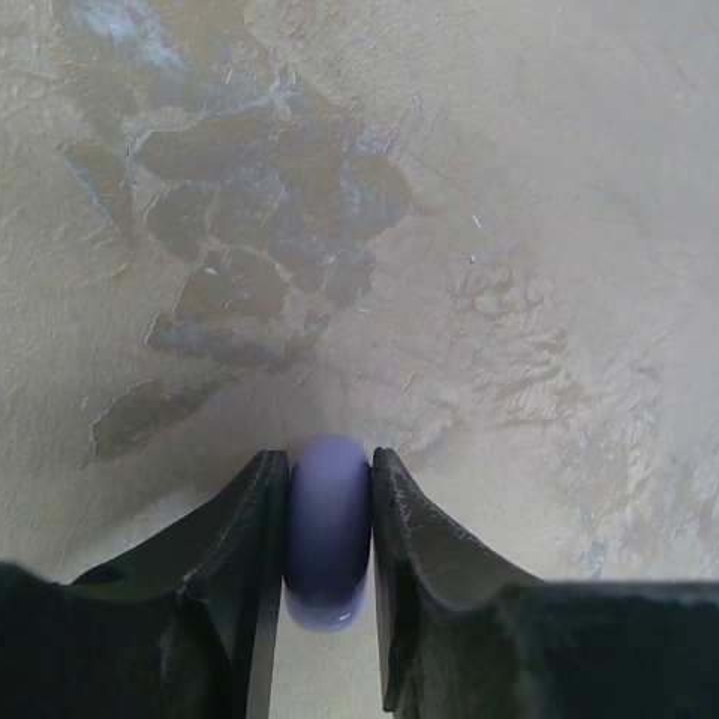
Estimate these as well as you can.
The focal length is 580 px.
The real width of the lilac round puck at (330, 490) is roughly 1.7 centimetres.
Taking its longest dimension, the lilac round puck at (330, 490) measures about 4.4 centimetres.
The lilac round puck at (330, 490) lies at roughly 12.2 centimetres from the camera.
